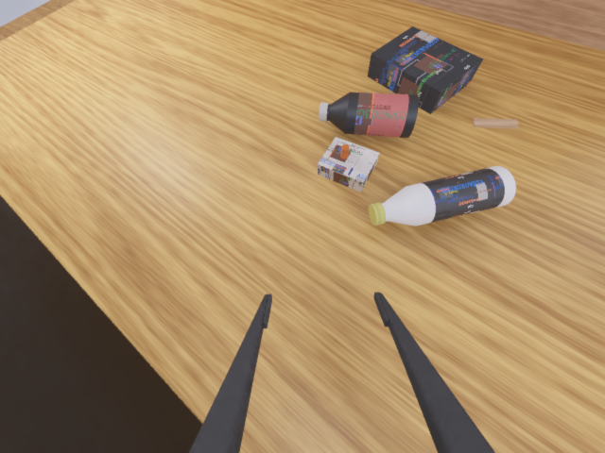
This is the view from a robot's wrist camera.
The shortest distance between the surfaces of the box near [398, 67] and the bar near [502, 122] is 59 mm.
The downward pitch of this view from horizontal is 65°.
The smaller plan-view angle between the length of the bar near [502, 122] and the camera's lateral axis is 8°.
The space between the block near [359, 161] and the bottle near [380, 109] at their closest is 21 mm.
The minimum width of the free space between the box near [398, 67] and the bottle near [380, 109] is 39 mm.
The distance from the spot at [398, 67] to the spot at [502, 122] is 204 mm.
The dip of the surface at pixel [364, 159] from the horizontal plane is 0°.
